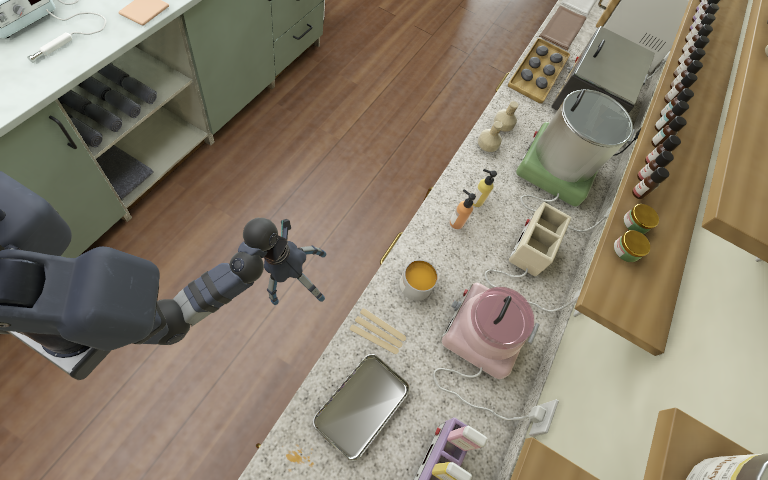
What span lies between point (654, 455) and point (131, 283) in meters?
0.475

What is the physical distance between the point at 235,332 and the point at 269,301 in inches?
8.07

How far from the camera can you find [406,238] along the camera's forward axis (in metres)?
1.437

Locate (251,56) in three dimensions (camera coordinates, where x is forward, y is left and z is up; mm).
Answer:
(2376, 691, 957)

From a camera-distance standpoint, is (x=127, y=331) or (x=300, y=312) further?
(x=300, y=312)

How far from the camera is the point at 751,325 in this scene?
0.629 m

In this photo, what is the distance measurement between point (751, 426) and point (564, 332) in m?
0.762

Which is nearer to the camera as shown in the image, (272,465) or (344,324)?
(272,465)

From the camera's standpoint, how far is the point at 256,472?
3.515ft

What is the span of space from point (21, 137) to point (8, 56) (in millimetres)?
288

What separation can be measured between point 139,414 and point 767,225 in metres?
2.080

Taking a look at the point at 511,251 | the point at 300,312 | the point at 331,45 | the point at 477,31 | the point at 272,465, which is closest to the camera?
the point at 272,465

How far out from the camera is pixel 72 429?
5.859 ft

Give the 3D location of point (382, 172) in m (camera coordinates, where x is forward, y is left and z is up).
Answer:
(2.619, 0.009, 0.388)

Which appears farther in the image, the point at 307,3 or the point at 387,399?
the point at 307,3

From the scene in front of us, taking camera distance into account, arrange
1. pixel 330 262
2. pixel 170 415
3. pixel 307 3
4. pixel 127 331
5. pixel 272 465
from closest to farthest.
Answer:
pixel 127 331
pixel 272 465
pixel 170 415
pixel 330 262
pixel 307 3

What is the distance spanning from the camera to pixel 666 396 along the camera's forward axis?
715mm

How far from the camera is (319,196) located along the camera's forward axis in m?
2.475

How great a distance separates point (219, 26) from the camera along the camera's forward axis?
2.042m

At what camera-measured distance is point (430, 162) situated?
2712 mm

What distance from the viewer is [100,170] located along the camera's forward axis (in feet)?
6.218

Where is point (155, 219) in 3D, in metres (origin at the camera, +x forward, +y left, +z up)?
(2.258, 1.133, 0.102)

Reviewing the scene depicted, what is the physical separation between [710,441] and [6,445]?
88.65 inches
